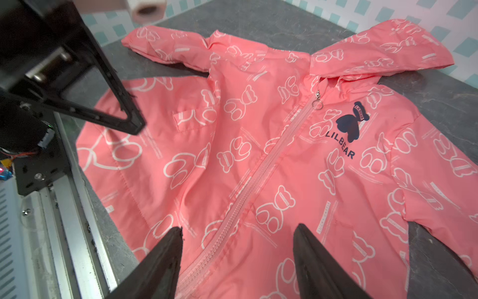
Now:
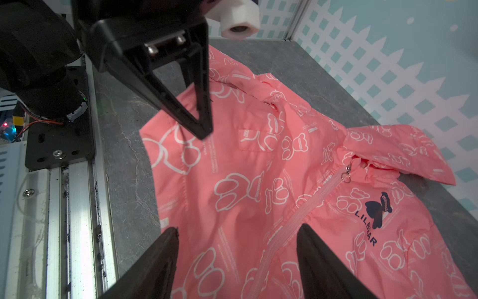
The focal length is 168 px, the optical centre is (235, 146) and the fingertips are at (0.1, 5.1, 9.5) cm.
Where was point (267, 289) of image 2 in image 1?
[237, 233]
